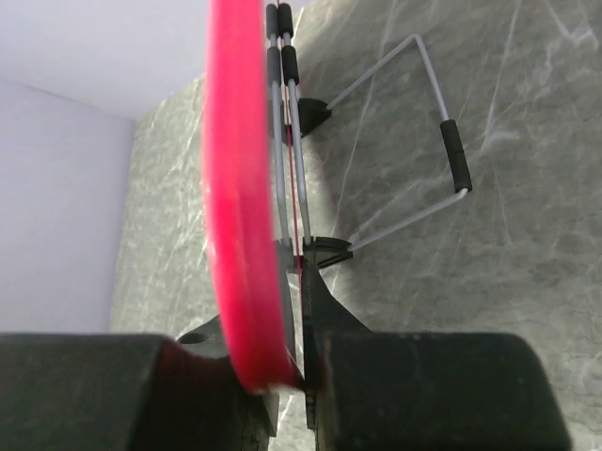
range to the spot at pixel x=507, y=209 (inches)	9
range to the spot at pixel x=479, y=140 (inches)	10
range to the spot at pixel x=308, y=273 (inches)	5
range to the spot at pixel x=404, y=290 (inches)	11
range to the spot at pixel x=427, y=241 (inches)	11
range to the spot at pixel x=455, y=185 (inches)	10
